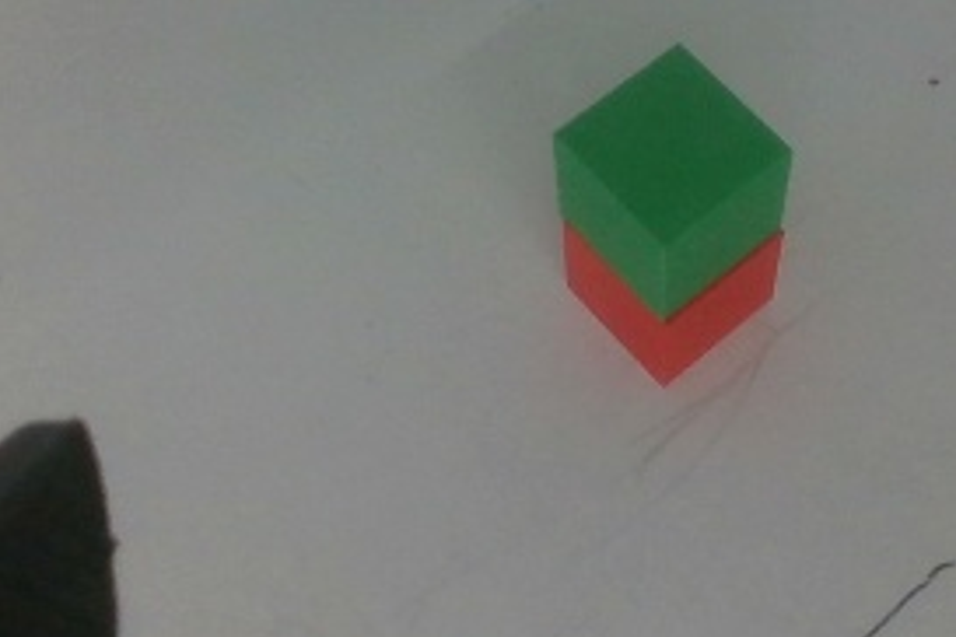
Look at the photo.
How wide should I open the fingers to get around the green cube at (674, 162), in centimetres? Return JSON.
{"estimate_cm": 6.2}

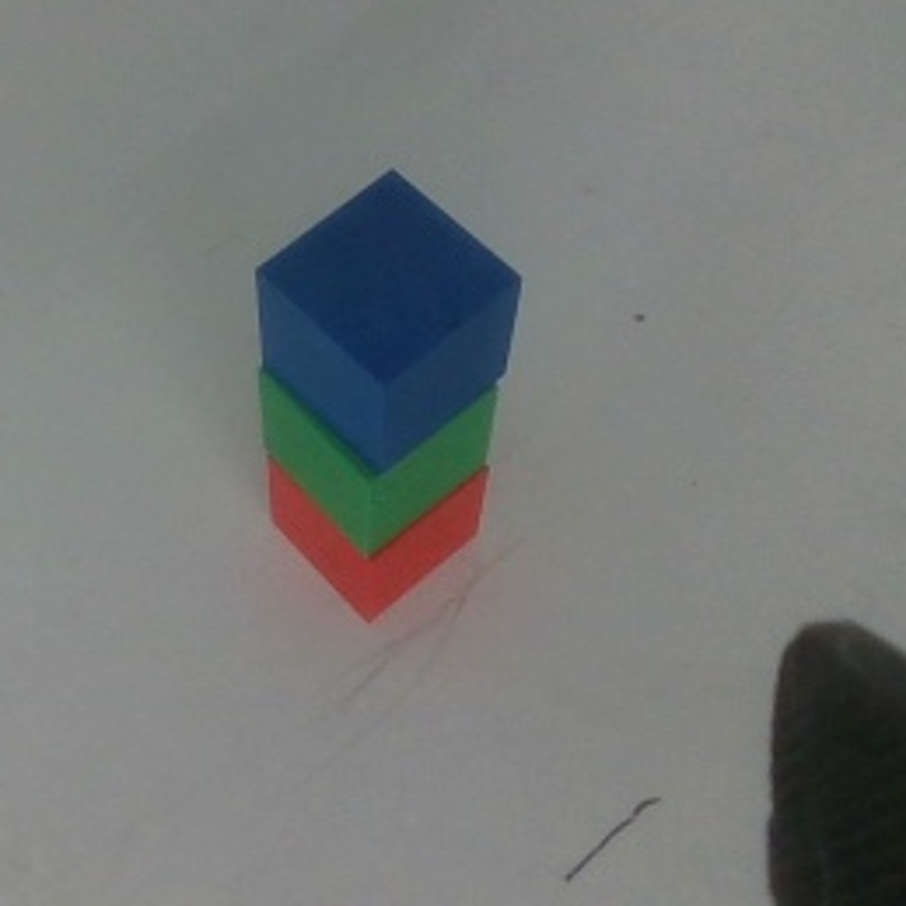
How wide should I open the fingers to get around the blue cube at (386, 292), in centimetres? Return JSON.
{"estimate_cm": 6.3}

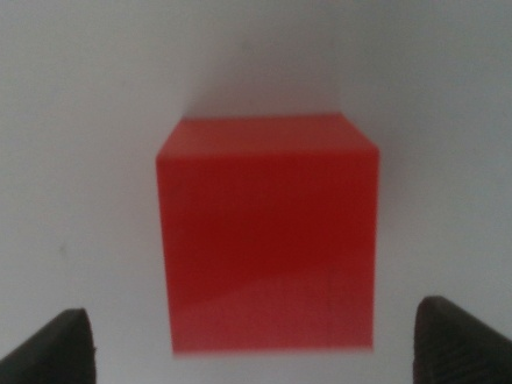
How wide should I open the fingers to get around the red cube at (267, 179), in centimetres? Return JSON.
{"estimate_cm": 4.9}

